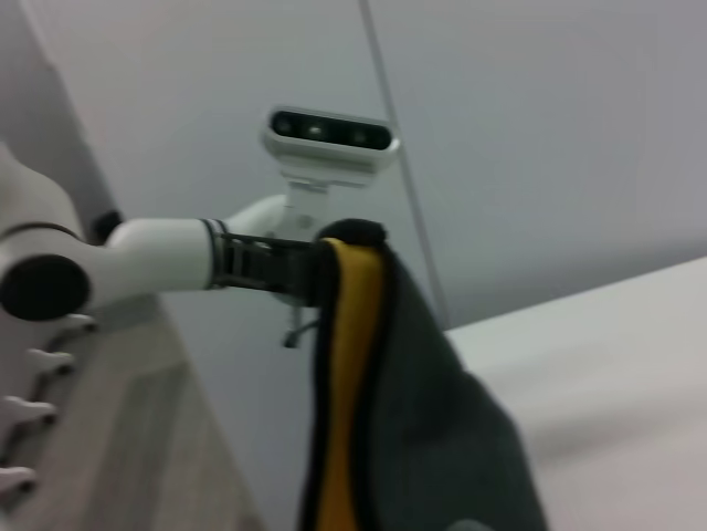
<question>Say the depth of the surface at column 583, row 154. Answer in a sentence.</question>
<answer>The camera is 0.79 m from the surface at column 583, row 154.</answer>
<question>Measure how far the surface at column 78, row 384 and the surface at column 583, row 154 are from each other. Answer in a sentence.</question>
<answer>It's about 2.08 m.</answer>
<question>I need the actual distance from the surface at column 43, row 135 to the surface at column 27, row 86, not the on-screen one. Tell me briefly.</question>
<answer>approx 0.18 m</answer>
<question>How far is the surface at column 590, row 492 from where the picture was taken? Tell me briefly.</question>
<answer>Close to 0.53 m.</answer>
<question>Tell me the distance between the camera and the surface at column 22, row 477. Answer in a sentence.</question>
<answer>It's 1.96 m away.</answer>
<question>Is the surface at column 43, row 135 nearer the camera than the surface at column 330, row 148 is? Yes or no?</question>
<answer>no</answer>
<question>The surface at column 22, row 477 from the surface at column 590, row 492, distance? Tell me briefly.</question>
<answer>roughly 1.90 m</answer>
